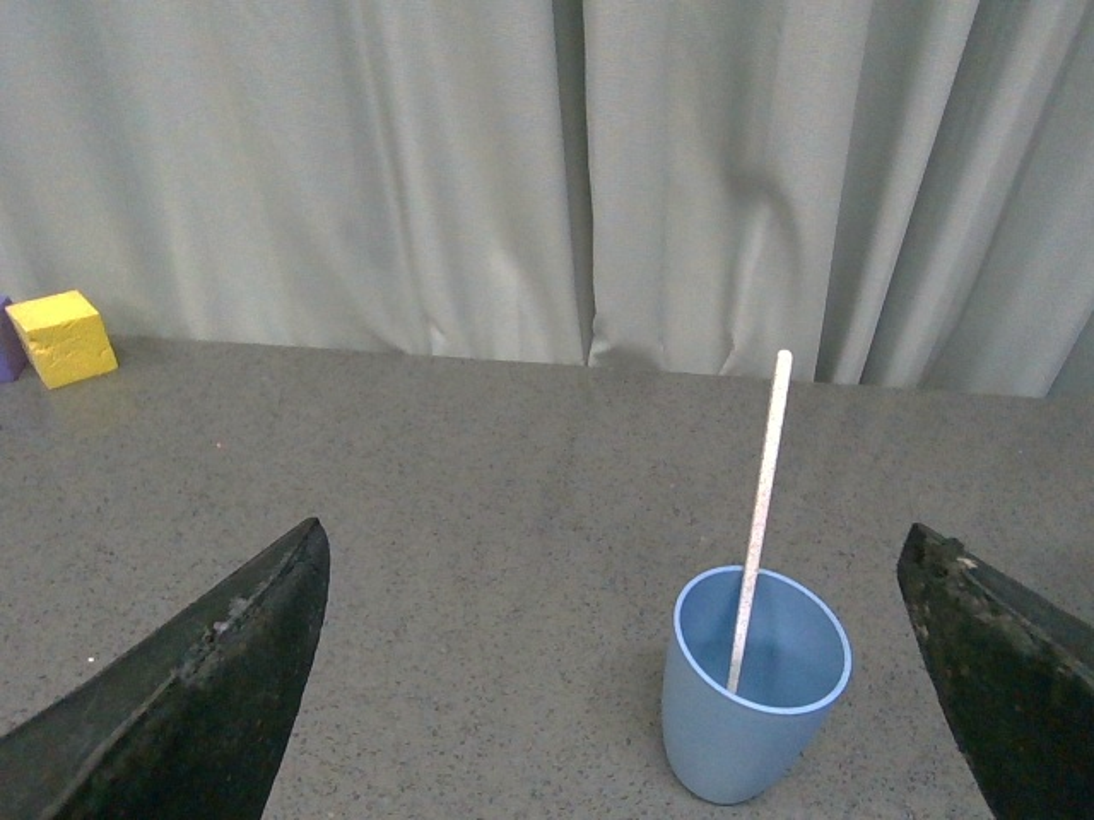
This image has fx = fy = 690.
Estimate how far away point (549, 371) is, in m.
0.702
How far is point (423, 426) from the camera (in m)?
0.605
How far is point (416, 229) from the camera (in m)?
0.625
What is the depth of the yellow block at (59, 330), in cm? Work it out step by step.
Physical span: about 8.5 cm
Opposite edges: (47, 296), (78, 381)
Apparent span = sqrt((78 - 47)^2 + (381 - 296)^2) = 90 px
Depth = focal length * physical span / apparent span = 690 * 8.5 / 90 = 65.2 cm
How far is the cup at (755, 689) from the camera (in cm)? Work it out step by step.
Physical span: about 7.6 cm
Opposite edges: (663, 674), (835, 702)
Apparent span = sqrt((835 - 663)^2 + (702 - 674)^2) = 174 px
Depth = focal length * physical span / apparent span = 690 * 7.6 / 174 = 30.1 cm
